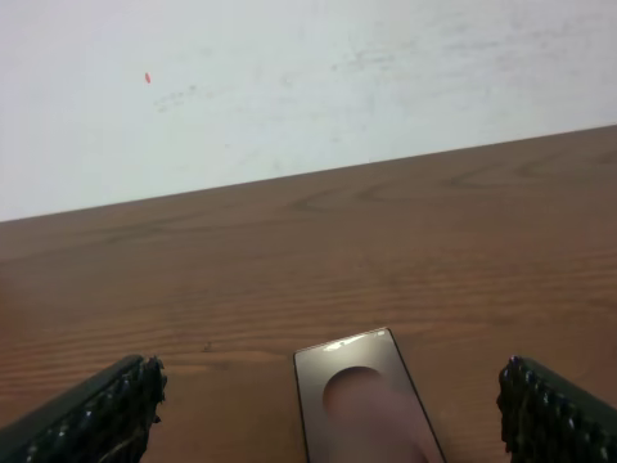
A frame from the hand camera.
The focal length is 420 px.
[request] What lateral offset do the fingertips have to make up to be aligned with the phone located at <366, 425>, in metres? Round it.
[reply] 0.02 to the right
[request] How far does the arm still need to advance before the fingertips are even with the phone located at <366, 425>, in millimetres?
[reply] 104
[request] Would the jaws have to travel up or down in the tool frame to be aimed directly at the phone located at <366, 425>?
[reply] down
